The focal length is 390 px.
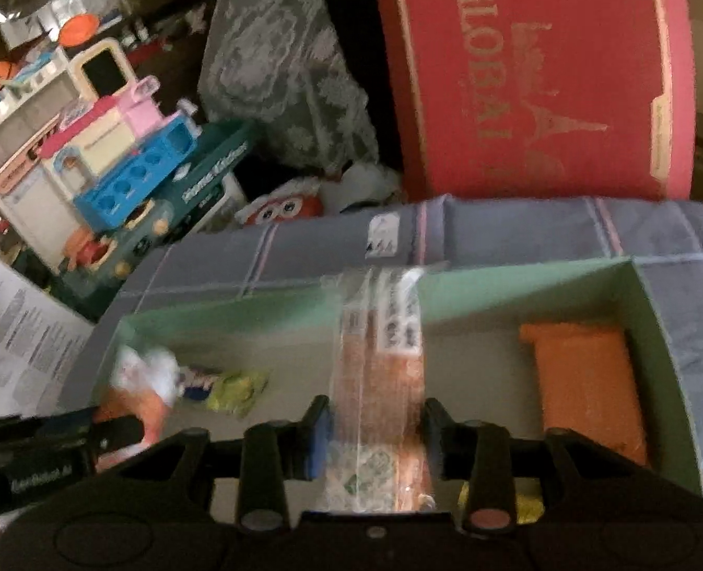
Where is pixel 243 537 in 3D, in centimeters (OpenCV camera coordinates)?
(-1.7, 3.8, 4.9)

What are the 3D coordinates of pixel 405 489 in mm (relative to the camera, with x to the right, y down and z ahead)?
(17, 66, 112)

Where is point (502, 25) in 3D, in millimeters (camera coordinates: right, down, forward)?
(143, -261, 299)

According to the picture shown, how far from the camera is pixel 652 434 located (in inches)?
5.84

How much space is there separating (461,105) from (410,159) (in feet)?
0.315

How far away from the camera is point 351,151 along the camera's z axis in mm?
782

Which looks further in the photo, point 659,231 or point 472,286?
point 659,231

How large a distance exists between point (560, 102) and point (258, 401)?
383 mm

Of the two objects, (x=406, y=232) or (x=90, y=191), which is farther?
(x=90, y=191)

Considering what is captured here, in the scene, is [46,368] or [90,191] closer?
[46,368]

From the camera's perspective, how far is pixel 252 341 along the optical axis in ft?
0.916

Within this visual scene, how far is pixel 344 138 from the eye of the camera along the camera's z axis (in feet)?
2.508

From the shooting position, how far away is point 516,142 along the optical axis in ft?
1.176

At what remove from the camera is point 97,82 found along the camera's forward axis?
2.043 ft

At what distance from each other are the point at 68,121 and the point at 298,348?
70.1 centimetres

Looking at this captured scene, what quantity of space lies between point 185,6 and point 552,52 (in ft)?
3.496

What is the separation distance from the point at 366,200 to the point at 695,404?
2.050 feet

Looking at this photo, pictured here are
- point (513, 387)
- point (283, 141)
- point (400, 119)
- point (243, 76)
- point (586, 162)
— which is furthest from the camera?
point (283, 141)

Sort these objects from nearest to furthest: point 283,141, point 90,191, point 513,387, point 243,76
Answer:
point 513,387
point 90,191
point 243,76
point 283,141

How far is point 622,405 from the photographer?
16.0 centimetres

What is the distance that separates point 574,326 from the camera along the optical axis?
7.92 inches

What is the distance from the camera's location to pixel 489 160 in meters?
0.382

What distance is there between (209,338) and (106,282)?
17.20 inches
